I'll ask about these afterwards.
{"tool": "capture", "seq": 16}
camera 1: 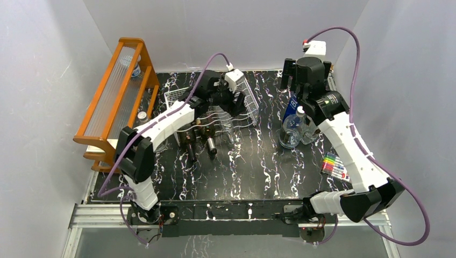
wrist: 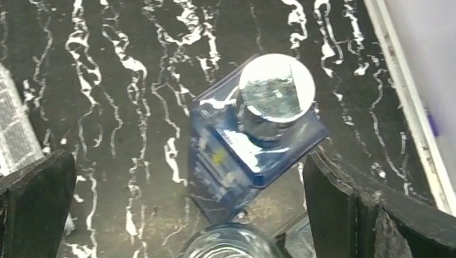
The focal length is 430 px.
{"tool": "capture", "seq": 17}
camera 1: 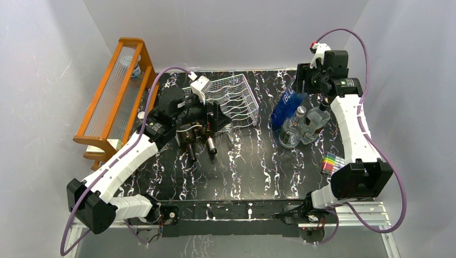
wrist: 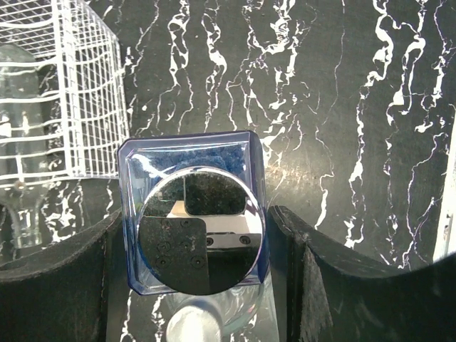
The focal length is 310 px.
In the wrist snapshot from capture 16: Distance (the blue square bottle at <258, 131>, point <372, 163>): 35.3 centimetres.
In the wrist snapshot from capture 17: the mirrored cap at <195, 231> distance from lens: 11.1 centimetres.
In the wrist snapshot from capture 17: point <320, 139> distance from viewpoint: 41.1 centimetres.
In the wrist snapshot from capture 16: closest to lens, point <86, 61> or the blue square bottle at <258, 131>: The blue square bottle at <258, 131>.
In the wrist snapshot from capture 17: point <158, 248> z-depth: 11.1 centimetres.
